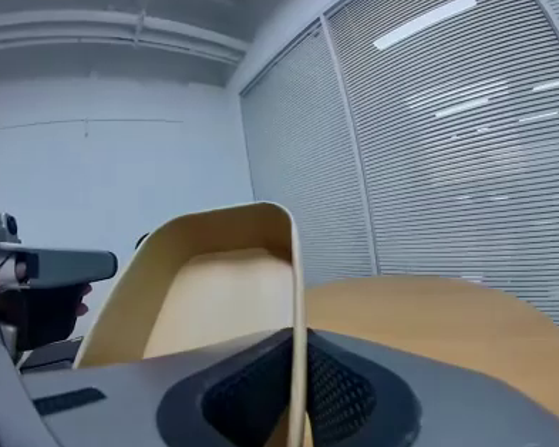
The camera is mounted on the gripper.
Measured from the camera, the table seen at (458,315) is 17.7 inches away.
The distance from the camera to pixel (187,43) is 60.5 inches.
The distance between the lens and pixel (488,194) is 24.7 inches.
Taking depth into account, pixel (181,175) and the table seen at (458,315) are 80.1 inches apart.
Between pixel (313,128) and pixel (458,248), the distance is 42.8 inches.
